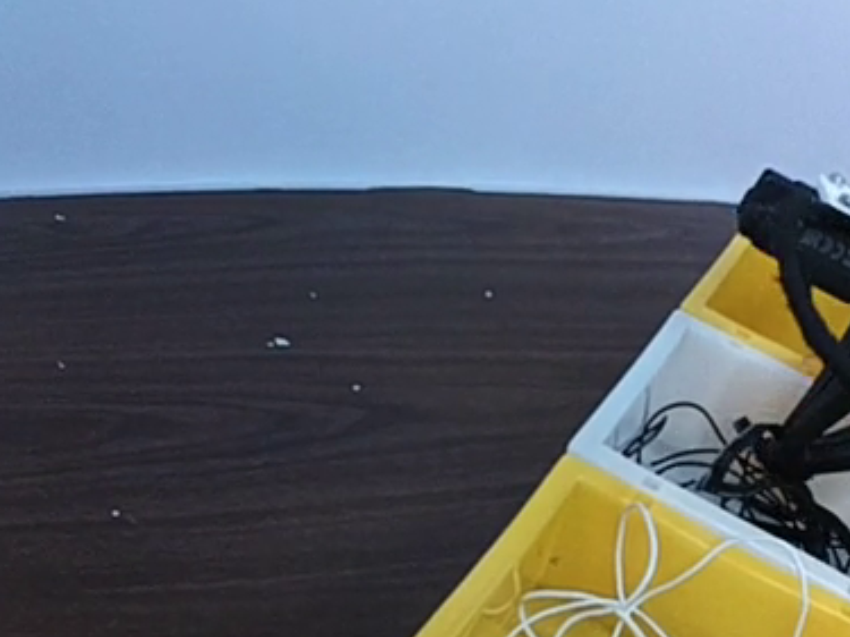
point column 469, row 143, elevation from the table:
26mm.
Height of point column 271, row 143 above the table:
22mm.
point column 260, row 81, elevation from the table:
73mm.
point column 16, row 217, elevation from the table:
0mm.
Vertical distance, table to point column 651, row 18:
148mm.
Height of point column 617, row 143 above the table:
35mm.
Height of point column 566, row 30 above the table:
129mm.
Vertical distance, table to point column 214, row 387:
0mm.
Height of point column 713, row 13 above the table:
163mm.
